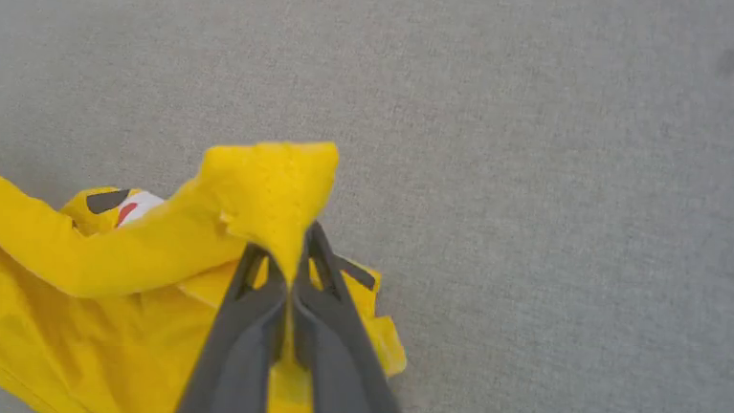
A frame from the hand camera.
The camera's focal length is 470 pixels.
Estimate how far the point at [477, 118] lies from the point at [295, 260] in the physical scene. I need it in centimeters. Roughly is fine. Roughly 23 centimeters.
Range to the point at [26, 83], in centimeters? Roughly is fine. Roughly 39 centimeters.
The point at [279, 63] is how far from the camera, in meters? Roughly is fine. Roughly 0.34 meters.
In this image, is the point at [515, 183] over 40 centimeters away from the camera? No.
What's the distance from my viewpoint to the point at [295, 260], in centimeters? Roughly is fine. Roughly 9 centimeters.
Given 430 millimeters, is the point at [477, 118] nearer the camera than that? Yes.
